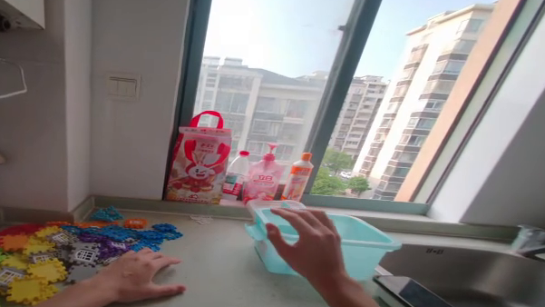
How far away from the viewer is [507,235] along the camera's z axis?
44.77 inches

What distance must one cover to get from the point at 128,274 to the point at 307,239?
271mm

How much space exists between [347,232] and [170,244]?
15.62 inches

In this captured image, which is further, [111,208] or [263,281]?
[111,208]

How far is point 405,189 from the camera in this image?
1.316 meters

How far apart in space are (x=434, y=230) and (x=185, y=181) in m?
0.863

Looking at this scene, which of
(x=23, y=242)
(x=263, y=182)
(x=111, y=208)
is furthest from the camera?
(x=263, y=182)

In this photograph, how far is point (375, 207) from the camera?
1.222 metres

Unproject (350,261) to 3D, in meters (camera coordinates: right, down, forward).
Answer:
(0.160, 0.300, 0.636)

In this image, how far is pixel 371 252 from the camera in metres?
0.616

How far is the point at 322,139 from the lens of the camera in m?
1.000

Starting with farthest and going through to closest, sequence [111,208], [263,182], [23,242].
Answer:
1. [263,182]
2. [111,208]
3. [23,242]

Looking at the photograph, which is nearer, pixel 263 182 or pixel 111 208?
pixel 111 208

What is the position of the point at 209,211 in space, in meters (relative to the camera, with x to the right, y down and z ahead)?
(-0.176, 0.220, 0.793)

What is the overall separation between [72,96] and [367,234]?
2.378 ft

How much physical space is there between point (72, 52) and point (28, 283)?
57.3cm

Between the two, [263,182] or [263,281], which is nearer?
[263,281]

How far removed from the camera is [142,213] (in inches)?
27.28

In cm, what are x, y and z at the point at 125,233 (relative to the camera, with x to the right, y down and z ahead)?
(-32.3, 23.6, 55.2)

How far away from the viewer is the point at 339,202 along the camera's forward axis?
3.879 ft

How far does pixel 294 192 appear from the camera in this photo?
0.945 metres

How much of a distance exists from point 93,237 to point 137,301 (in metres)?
0.223

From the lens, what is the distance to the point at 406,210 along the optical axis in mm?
1221
